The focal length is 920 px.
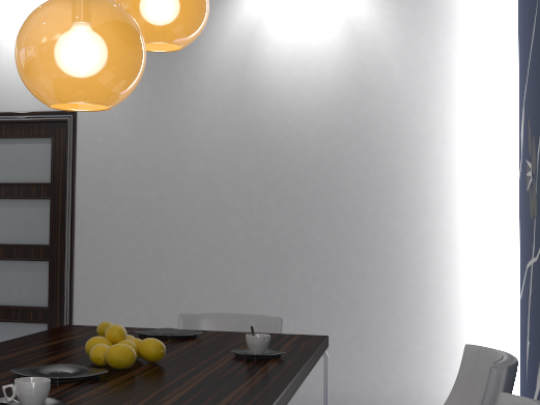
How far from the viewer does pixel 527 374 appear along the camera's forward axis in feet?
17.7

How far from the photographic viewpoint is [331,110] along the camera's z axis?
6249 millimetres

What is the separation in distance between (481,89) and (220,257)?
204cm

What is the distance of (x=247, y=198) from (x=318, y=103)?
0.80 meters

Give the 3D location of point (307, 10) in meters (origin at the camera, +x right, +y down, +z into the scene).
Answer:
(0.25, -1.30, 6.30)

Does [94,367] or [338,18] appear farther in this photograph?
[338,18]

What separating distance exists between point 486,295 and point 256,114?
6.26ft

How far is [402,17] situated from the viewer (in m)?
6.20

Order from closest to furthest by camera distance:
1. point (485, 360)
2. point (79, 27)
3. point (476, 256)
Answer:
point (79, 27), point (485, 360), point (476, 256)

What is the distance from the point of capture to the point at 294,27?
20.7ft

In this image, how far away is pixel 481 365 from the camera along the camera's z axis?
3304mm

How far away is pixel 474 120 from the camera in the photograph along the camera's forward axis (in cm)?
611

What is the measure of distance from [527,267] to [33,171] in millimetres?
3429

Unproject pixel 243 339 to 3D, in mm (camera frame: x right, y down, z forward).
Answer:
(-106, 527, 3565)

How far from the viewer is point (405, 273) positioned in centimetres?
614

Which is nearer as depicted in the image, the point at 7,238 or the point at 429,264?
the point at 429,264

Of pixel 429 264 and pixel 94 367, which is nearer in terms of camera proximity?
pixel 94 367

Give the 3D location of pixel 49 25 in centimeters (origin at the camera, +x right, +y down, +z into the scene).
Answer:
(-56, -45, 230)

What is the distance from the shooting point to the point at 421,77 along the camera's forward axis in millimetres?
6173

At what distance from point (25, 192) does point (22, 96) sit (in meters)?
0.70

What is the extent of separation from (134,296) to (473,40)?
2847mm

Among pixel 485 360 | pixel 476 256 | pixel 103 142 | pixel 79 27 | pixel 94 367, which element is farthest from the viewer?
pixel 103 142

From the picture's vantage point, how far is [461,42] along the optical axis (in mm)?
6143
